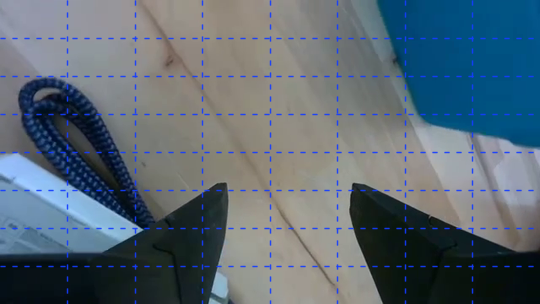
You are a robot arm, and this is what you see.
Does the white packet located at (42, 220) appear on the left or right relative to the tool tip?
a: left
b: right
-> a
